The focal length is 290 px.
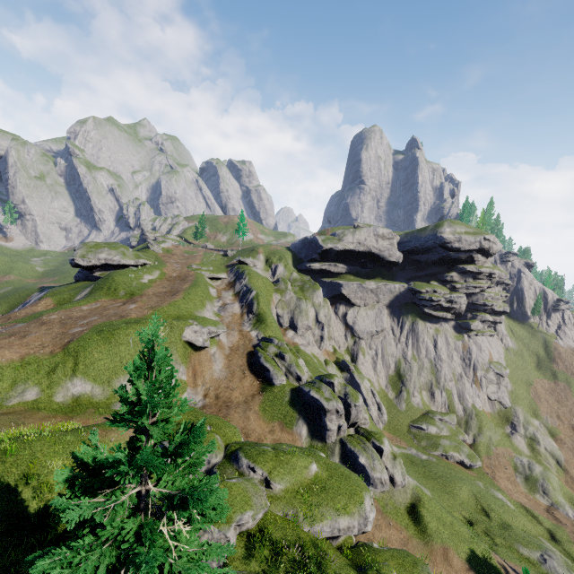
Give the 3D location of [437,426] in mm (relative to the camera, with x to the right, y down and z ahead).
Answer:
(28069, 26058, 53625)

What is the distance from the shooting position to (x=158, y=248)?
66.1 metres

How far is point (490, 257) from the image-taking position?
69.2 m

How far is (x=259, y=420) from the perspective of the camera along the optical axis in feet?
103

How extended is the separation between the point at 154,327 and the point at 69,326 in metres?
33.1

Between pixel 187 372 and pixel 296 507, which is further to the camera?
pixel 187 372

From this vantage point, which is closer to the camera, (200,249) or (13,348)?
(13,348)

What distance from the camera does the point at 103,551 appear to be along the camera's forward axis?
24.3ft

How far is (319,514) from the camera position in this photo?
17000 mm

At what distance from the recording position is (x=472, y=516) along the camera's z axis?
122 feet

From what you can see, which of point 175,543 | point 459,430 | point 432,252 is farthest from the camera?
point 432,252

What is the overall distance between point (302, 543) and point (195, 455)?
9572mm

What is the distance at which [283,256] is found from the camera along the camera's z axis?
70250 millimetres

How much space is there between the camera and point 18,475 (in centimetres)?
1497

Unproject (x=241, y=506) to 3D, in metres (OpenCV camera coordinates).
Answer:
(-2.38, 11.54, 15.10)

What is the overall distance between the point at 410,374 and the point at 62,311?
62251 millimetres

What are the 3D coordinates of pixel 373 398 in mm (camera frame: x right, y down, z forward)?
(15898, 20511, 52719)

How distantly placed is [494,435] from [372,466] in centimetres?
4373

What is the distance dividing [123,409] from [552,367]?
93.0 metres

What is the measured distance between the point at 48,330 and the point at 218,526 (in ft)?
99.9

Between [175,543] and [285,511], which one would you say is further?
[285,511]

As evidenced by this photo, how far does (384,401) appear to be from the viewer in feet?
190

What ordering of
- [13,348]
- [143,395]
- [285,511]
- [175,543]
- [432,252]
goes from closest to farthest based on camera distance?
[143,395]
[175,543]
[285,511]
[13,348]
[432,252]
